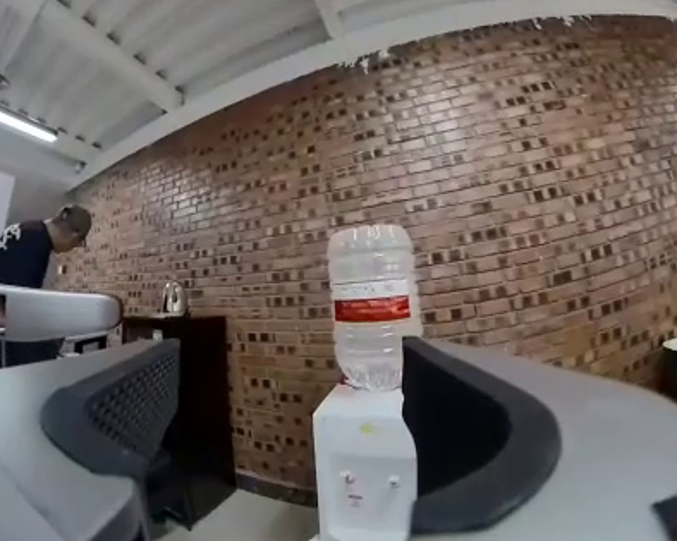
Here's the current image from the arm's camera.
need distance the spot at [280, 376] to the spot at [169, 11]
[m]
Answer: 2.315m
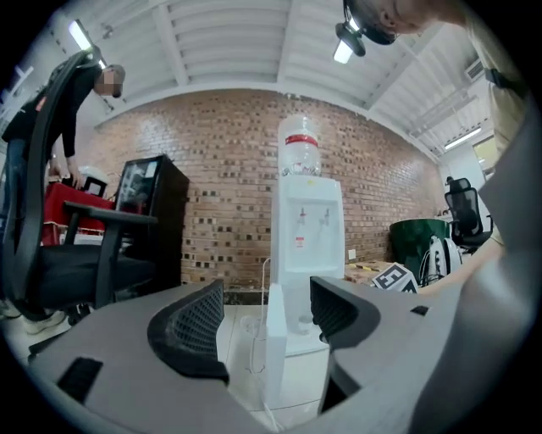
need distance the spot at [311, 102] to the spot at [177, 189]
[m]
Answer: 1.944m
